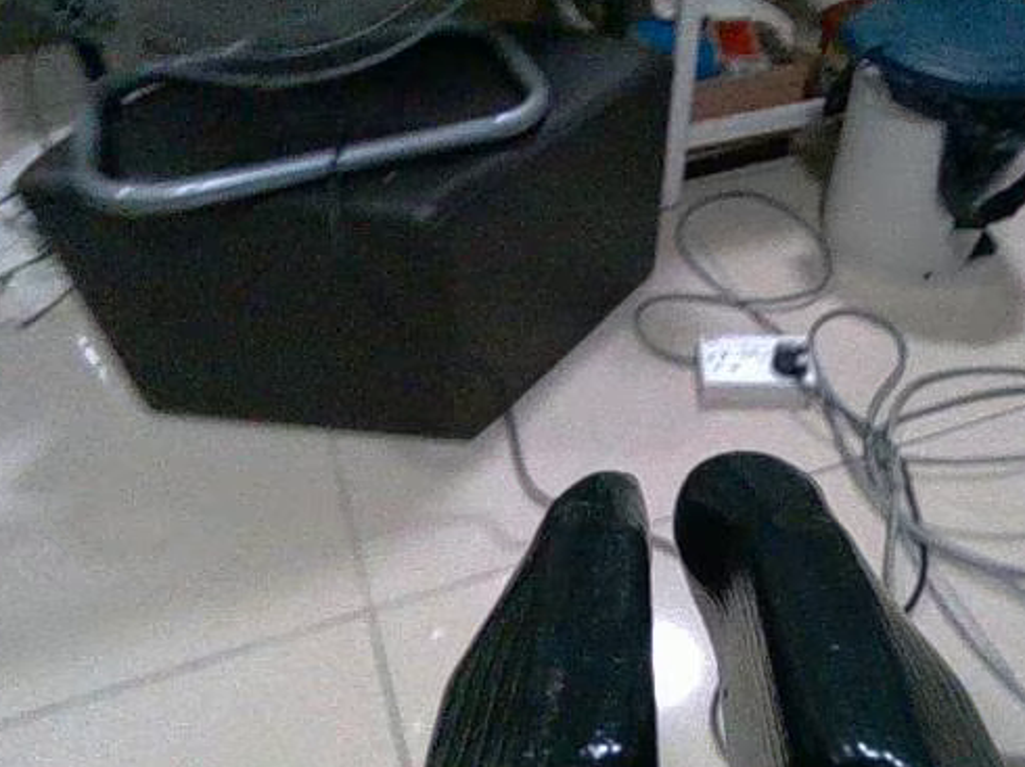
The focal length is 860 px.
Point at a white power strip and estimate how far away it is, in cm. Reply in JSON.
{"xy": [754, 362], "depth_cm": 101.5}
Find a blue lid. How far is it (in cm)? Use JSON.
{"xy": [961, 38], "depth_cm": 96.6}
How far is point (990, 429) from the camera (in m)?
1.012
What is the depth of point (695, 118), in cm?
120.7
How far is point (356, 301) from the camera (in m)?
0.809
